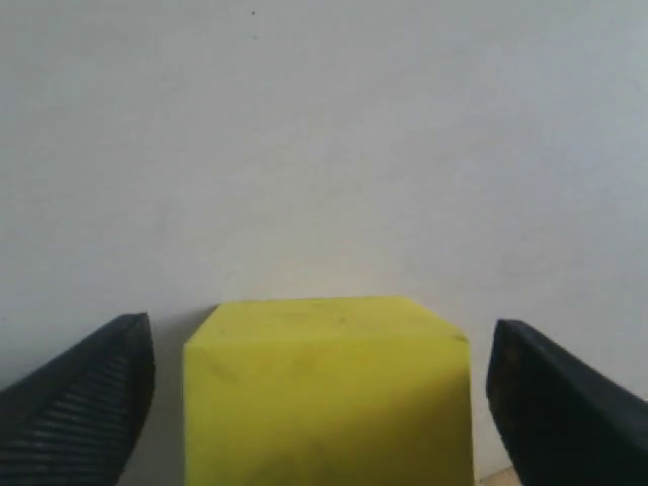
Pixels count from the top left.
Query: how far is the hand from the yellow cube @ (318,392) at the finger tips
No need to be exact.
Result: Roughly 2 cm
